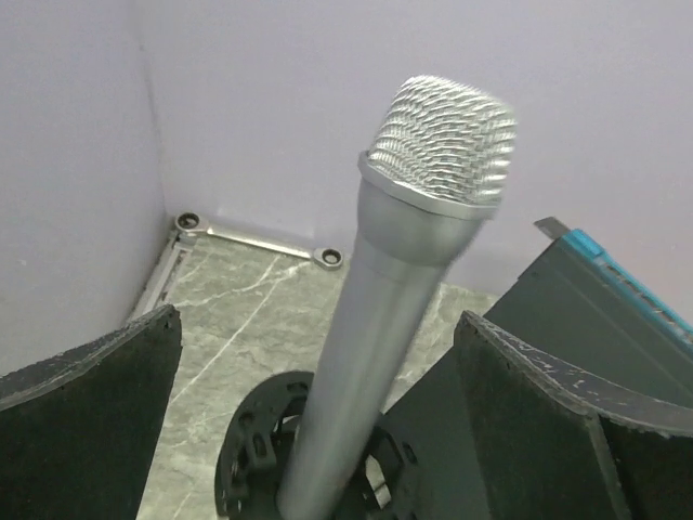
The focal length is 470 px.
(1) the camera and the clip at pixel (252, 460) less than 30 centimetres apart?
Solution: yes
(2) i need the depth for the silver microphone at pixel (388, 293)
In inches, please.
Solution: 6.6 inches
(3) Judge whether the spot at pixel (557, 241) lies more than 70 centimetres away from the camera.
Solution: no
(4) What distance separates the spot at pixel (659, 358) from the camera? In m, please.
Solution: 0.304 metres
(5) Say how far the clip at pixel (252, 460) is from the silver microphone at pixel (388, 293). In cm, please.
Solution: 11.5 centimetres
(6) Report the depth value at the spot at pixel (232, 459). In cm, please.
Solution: 22.4 centimetres
